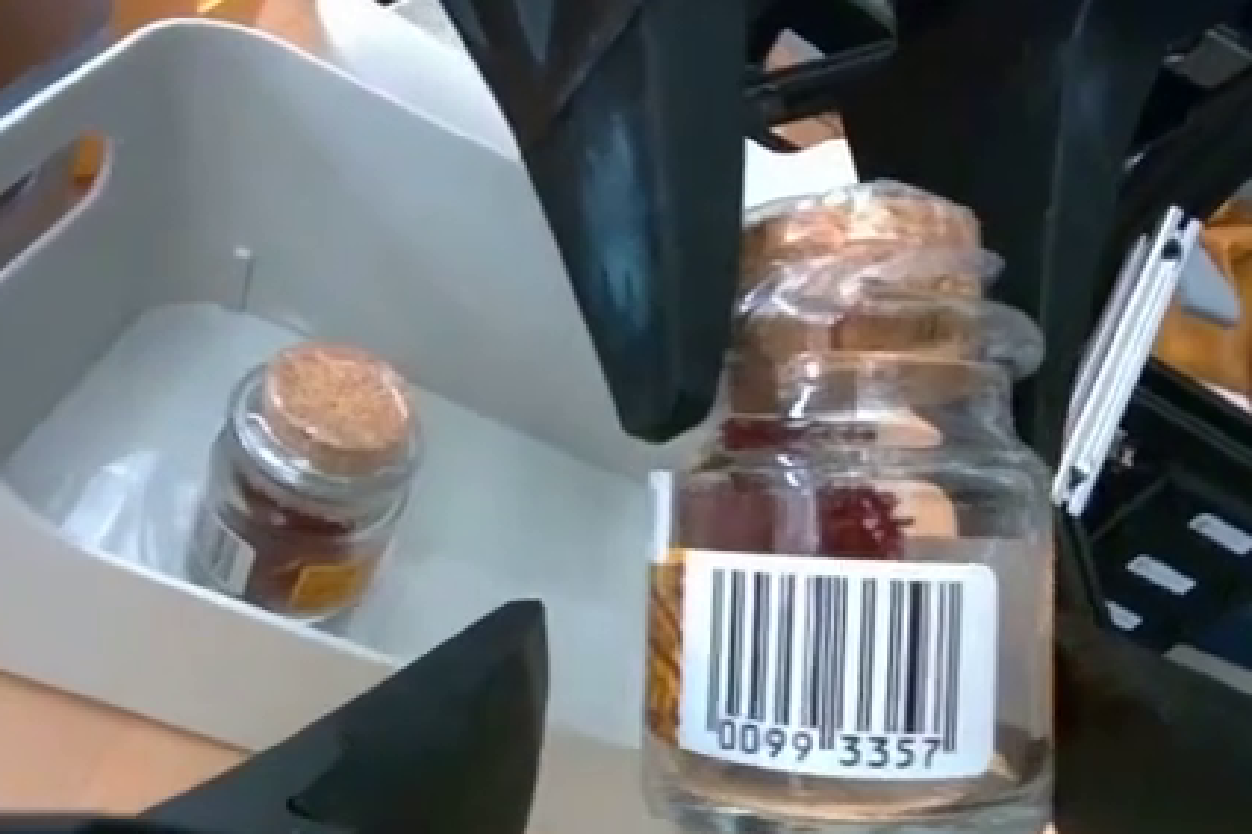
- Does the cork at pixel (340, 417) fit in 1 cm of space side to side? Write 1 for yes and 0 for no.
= 0
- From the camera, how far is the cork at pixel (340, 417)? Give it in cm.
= 18.2
